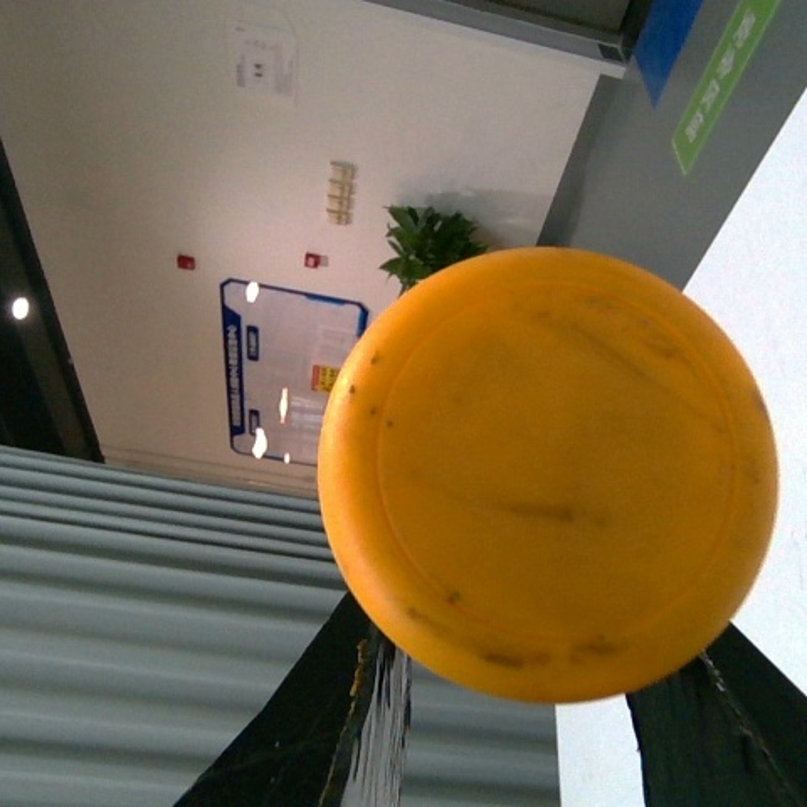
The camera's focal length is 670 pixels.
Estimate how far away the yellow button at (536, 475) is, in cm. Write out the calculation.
True size ≈ 4.6 cm
Edge pixels: (318, 475), (777, 475)
Size in the image = 777 - 318 = 459 px
Depth = focal length × true size / size in the image = 670 × 4.6 / 459 = 6.7 cm
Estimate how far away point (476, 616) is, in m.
0.063
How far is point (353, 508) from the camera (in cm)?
6.4
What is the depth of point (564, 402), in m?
0.065
